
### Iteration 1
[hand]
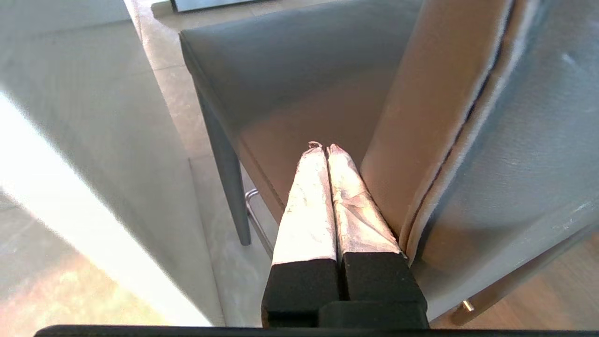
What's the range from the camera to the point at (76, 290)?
around 0.739 m
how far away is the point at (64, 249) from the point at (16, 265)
around 0.109 m
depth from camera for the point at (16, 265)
around 0.773 m

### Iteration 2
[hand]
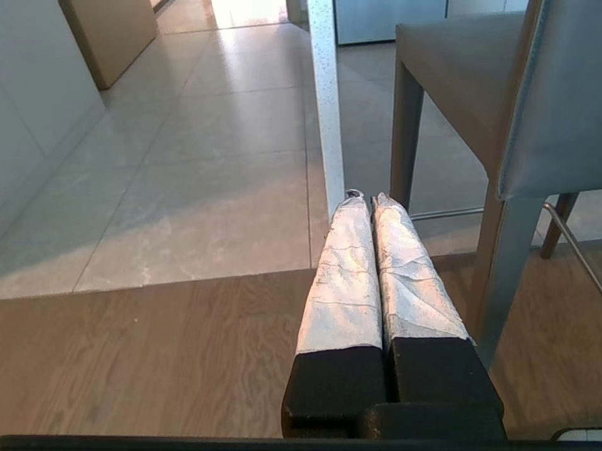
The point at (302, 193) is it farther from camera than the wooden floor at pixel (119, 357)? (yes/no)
yes
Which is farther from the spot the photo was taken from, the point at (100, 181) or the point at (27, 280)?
the point at (100, 181)
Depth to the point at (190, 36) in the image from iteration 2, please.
around 2.822 m
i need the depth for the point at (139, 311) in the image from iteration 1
around 0.717 m
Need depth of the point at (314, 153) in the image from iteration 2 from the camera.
around 1.482 m
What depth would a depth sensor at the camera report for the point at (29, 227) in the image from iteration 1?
around 0.846 m
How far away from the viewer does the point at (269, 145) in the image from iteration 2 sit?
around 1.567 m
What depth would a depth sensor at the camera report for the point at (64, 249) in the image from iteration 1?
around 0.810 m
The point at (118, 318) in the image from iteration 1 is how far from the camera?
around 0.703 m
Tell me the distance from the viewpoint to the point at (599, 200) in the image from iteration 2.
around 1.103 m
